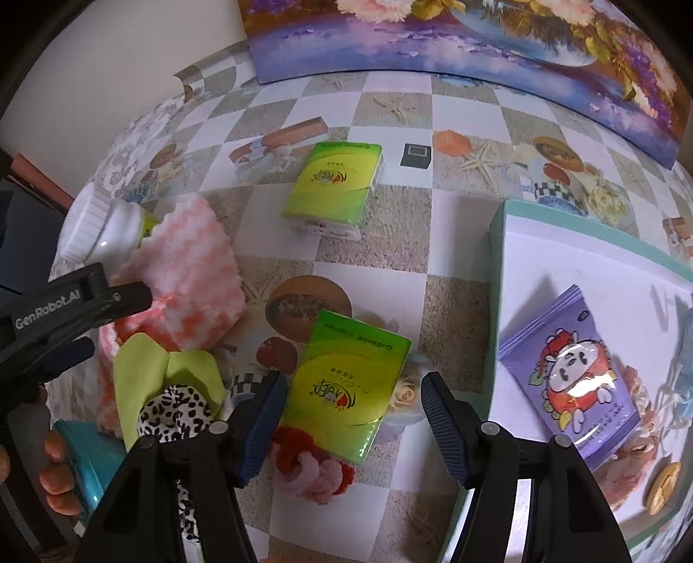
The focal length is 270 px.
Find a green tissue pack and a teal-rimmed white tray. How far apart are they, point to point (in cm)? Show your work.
Green tissue pack: pixel (351, 385), depth ≈ 11.8 cm
Teal-rimmed white tray: pixel (497, 242), depth ≈ 12.2 cm
Gap across the image ≈ 10.4 cm
Depth gap = 12.2 − 11.8 = 0.4 cm
Total distance = √(gap across the image² + depth gap²) = √(10.4² + 0.4²) = 10.4 cm
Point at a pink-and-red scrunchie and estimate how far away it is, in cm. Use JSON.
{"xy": [312, 464], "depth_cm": 9.9}
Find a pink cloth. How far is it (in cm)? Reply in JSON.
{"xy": [190, 277], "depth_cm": 16.0}
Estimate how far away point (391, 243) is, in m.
0.157
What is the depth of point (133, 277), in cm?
12.7
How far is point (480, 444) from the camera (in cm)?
6.8
